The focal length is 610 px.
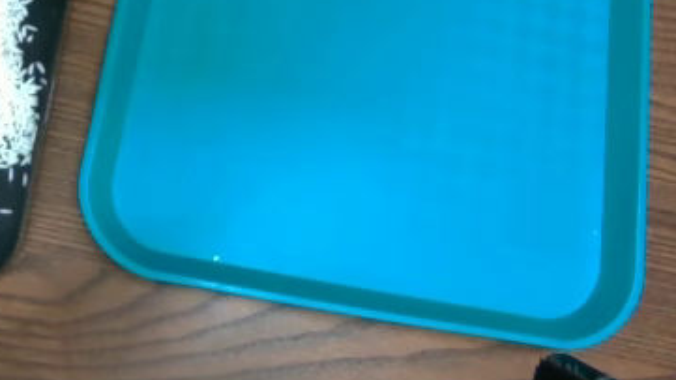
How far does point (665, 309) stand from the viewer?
376 millimetres

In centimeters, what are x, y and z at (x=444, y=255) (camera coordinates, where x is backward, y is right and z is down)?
(-34.2, 5.6, 3.5)

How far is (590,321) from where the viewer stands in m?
0.350

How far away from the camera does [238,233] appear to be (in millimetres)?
314

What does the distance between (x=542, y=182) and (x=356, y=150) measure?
10.9 centimetres

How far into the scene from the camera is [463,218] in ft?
1.143

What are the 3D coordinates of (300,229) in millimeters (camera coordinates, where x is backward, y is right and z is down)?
(-323, -21, 21)

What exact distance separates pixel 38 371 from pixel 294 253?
0.140 meters

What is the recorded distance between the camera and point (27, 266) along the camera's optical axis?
0.939ft

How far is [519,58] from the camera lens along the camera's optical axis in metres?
0.373

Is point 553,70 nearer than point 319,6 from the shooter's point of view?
No

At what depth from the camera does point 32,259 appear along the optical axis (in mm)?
288

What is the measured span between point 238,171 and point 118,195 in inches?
2.50

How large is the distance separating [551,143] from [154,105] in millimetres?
226

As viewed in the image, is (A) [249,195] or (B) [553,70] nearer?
(A) [249,195]

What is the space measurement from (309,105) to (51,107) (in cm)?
13.7

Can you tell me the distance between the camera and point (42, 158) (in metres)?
0.295

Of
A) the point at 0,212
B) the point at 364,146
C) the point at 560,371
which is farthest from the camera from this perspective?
the point at 364,146

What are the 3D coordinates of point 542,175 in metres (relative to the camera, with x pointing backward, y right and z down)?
(-0.365, 0.113, -0.009)

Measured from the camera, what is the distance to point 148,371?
295 millimetres

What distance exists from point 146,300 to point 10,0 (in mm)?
175

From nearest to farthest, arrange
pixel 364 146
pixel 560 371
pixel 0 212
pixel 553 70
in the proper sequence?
1. pixel 560 371
2. pixel 0 212
3. pixel 364 146
4. pixel 553 70
